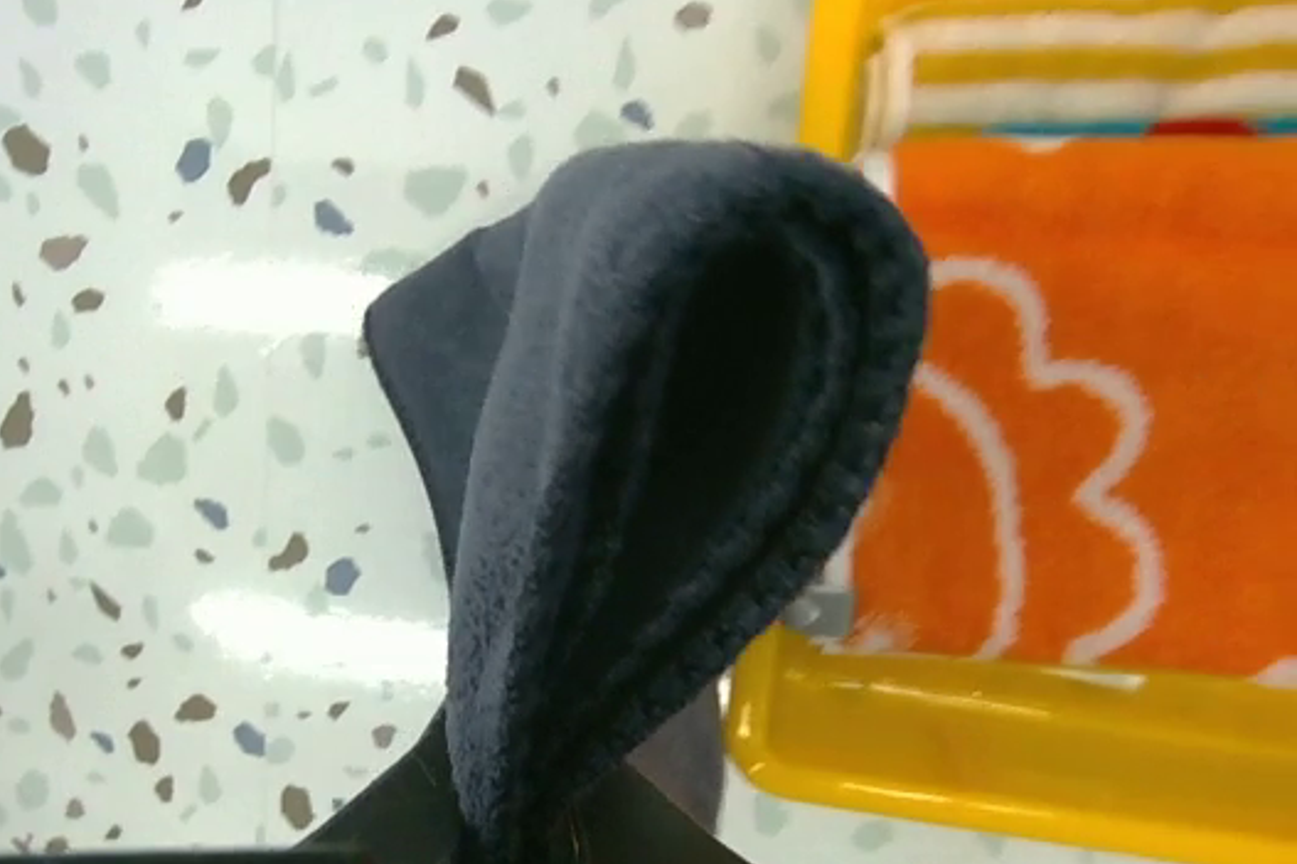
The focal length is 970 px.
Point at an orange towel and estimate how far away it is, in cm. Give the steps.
Position in the image: (1086, 496)
Edge pixels: (1073, 143), (1073, 663)
Apparent size = 663 - 143 = 520 px
Real size ≈ 12.3 cm
Distance = focal length · real size / apparent size = 970 · 12.3 / 520 = 22.9 cm
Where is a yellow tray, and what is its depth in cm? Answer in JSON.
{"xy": [1175, 766], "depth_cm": 28.0}
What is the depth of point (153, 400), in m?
0.366
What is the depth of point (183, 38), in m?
0.333
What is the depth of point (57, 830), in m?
0.421
